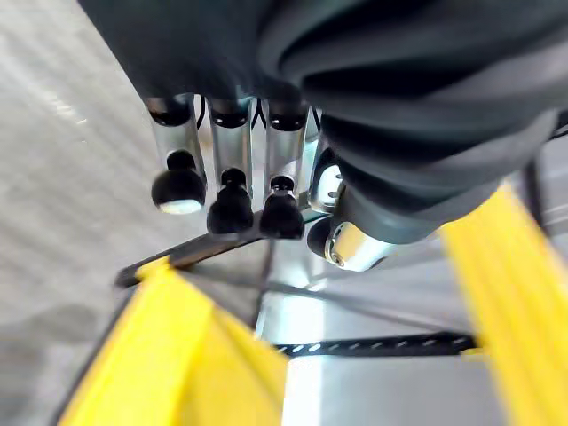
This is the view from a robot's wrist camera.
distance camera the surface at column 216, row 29 About 2.3 inches
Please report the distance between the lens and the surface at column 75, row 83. About 30.2 inches
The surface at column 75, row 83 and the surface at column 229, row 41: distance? About 39.1 inches
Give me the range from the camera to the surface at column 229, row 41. About 2.4 inches
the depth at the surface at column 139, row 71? About 2.9 inches
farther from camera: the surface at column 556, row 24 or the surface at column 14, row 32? The surface at column 14, row 32
